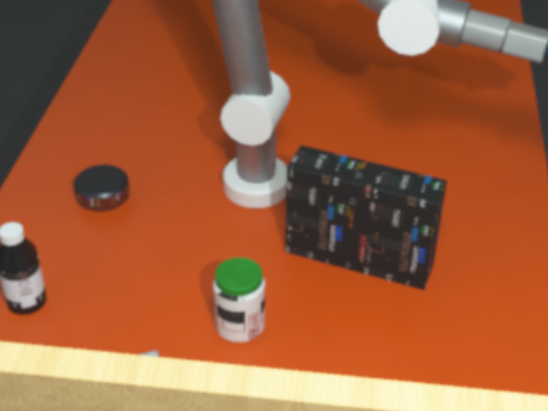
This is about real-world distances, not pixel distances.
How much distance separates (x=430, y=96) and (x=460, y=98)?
0.184 ft

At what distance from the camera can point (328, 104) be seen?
1688mm

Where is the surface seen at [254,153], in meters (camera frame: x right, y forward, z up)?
(-0.030, 1.411, 0.081)

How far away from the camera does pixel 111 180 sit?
145.5cm

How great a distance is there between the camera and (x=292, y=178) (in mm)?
1283

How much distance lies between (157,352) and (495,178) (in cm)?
66.8

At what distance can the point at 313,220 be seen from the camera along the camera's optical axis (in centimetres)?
131.7

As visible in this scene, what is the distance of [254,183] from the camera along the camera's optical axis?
144.9cm

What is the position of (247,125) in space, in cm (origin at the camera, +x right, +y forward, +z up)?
(-4.0, 136.3, 12.0)

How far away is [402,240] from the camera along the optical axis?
1.27 metres

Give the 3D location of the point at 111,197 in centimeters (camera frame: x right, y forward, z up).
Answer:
(-25.3, 143.2, 1.3)

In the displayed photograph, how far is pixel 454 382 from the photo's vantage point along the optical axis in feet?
3.91

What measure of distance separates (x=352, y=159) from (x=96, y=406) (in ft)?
2.68

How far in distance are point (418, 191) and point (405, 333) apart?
0.650ft

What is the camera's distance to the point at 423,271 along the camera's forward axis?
129.6 cm

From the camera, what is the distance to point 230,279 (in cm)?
118.9
